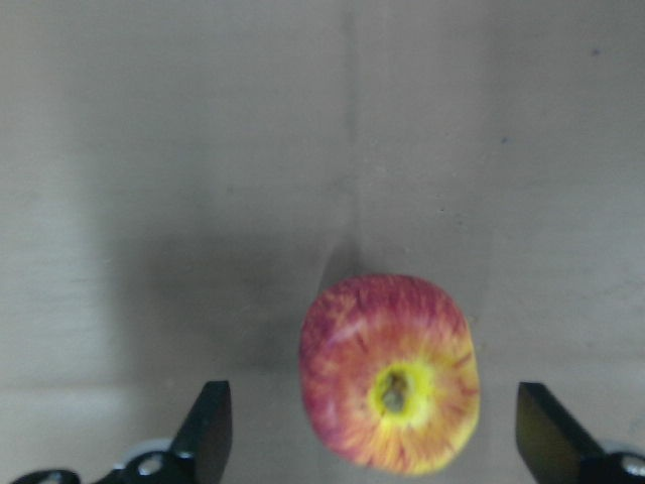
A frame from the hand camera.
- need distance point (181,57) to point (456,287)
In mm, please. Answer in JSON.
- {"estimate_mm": 165}
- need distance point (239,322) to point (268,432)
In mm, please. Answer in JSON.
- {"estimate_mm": 60}
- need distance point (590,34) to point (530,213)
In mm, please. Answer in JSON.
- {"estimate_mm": 82}
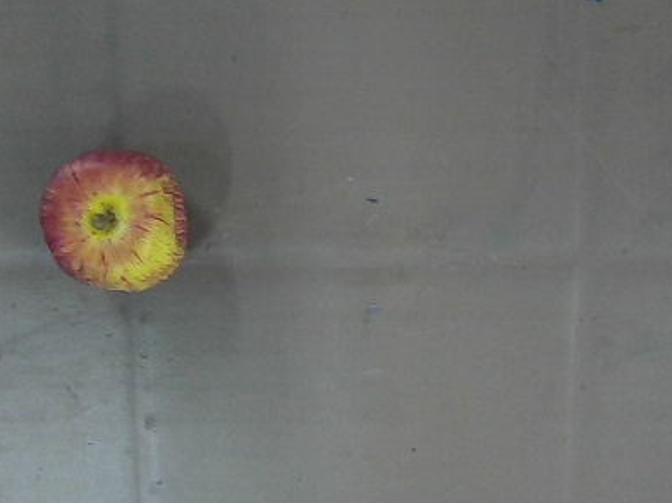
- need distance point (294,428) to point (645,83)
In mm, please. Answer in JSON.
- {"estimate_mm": 266}
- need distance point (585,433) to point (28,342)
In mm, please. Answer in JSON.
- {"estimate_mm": 315}
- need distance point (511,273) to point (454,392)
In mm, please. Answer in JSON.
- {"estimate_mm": 73}
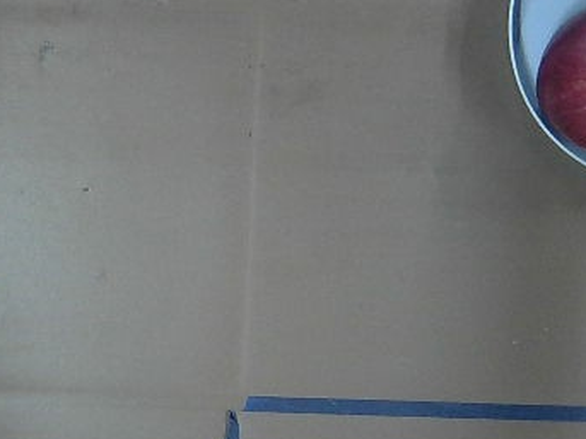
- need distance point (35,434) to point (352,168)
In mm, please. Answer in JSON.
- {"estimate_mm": 253}
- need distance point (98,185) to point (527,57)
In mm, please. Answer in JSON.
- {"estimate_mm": 255}
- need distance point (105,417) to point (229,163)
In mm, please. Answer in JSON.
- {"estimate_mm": 175}
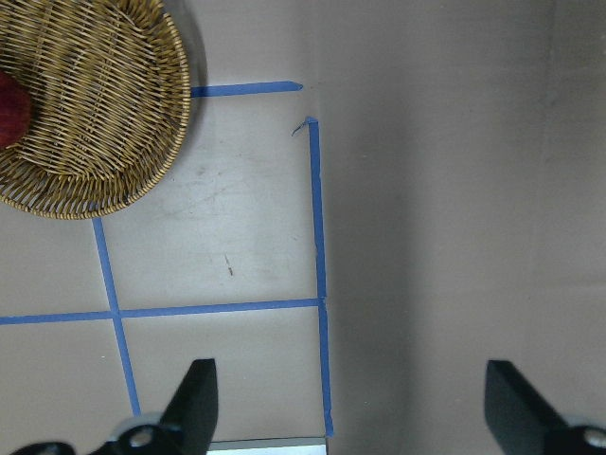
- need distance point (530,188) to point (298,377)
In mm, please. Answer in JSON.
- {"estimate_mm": 340}
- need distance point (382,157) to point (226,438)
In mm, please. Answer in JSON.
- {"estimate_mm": 395}
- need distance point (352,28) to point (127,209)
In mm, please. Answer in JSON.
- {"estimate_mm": 294}
